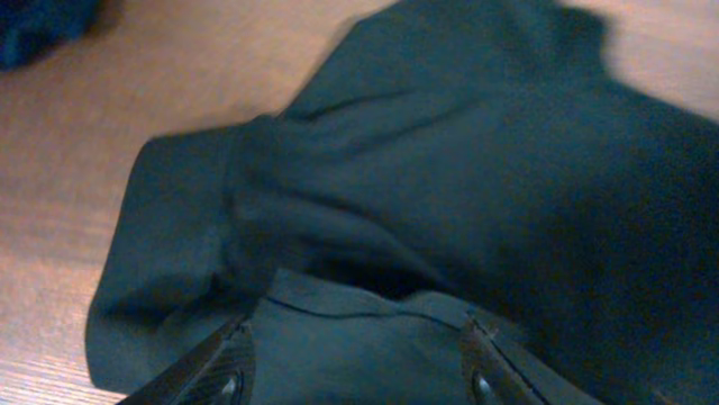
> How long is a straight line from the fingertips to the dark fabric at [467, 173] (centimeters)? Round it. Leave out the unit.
18
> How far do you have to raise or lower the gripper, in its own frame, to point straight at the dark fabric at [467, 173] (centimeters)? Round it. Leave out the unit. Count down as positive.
2
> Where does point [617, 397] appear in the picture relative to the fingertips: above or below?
below
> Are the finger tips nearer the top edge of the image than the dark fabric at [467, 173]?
no
